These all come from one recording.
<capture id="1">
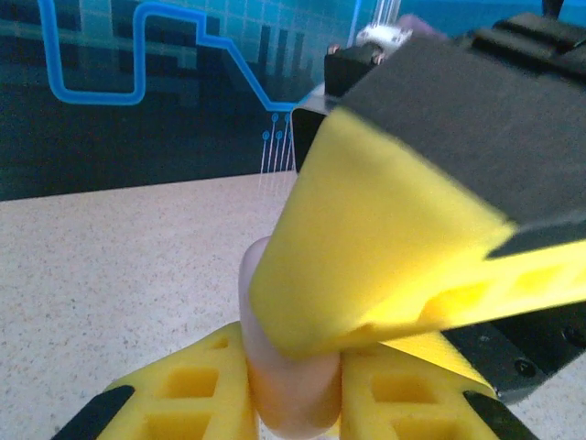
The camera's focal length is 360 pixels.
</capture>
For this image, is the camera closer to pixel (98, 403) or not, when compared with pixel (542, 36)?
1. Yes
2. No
1.
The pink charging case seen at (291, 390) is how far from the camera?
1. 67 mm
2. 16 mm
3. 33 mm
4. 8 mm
1.
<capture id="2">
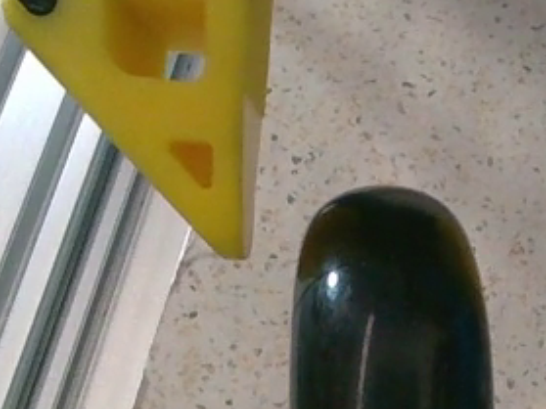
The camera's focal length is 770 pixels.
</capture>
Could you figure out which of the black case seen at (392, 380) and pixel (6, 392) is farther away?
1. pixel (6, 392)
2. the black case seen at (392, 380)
1.
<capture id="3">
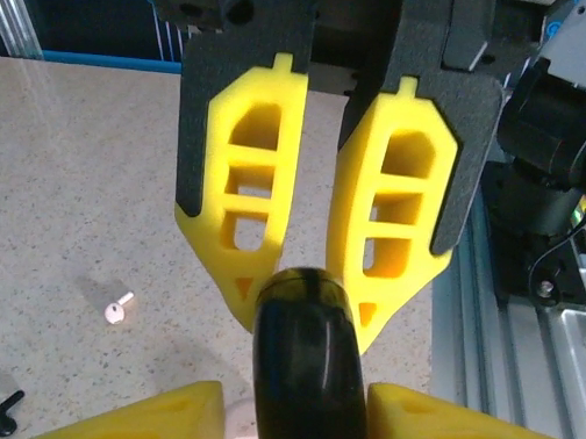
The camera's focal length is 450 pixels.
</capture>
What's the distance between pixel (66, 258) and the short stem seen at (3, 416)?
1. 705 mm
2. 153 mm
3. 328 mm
2.
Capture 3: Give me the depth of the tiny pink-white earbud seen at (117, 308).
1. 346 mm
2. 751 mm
1.
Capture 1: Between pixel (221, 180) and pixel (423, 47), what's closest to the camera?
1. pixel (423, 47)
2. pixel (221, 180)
1.
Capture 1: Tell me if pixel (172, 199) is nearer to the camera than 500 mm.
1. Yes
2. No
2.
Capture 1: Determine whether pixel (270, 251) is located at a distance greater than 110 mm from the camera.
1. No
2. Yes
1.
